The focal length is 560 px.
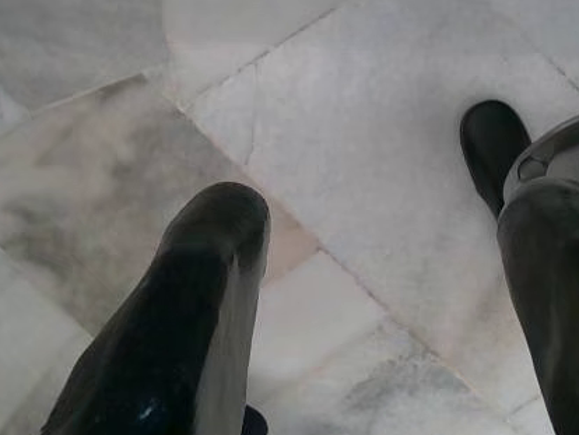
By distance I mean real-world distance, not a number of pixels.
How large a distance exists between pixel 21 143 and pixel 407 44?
0.467 meters

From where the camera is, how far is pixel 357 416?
0.687 meters

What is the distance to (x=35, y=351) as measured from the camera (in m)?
0.767

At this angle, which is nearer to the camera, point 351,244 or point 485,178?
point 485,178

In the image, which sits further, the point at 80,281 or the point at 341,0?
the point at 80,281

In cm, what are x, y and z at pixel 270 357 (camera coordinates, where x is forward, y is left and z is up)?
(69.2, 2.0, -16.8)

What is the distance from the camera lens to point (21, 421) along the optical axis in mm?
806

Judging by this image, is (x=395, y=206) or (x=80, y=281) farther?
(x=80, y=281)

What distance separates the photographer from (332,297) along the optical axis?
0.656 m

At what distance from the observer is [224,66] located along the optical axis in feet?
2.030

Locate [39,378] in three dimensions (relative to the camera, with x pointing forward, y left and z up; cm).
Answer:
(77.7, 32.4, -21.0)

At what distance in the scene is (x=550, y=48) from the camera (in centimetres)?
54.5

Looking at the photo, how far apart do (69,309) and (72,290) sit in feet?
0.091

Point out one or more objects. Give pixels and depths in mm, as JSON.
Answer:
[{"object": "marble floor", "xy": [355, 90], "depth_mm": 596}]

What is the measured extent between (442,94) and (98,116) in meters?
0.391

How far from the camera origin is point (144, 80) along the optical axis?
64.1cm

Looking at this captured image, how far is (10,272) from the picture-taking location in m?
0.743

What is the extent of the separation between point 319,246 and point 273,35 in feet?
0.785
